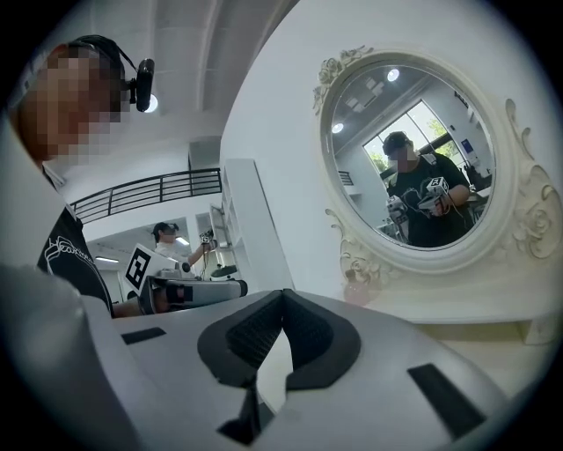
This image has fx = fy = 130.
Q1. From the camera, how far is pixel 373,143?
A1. 0.33m

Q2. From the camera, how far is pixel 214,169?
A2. 3.36m

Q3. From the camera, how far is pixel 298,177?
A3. 0.62m

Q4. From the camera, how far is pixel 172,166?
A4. 3.28m

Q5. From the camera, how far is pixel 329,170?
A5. 0.44m

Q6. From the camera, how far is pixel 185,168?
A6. 3.40m

